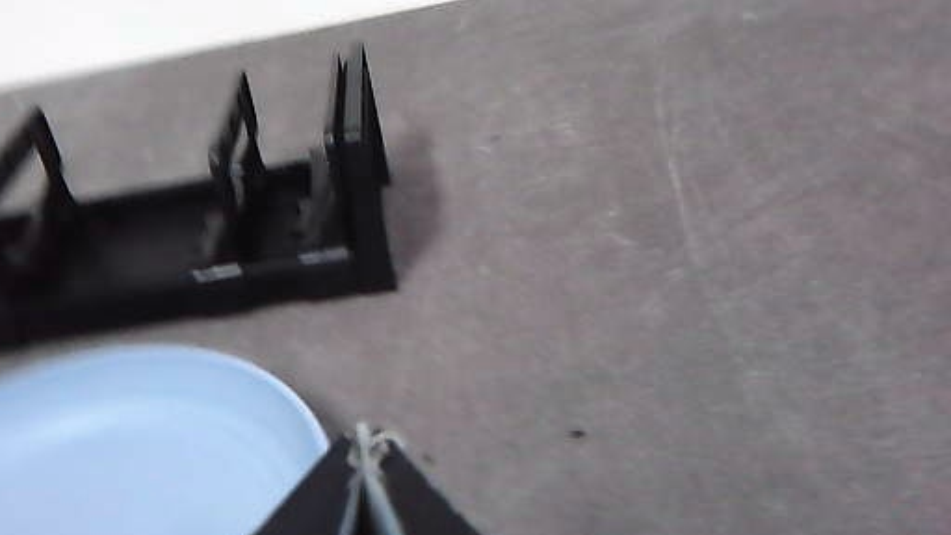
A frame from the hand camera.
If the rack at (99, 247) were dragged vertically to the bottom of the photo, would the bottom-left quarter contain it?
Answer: Yes.
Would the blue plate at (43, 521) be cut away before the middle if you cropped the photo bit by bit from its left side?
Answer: Yes.
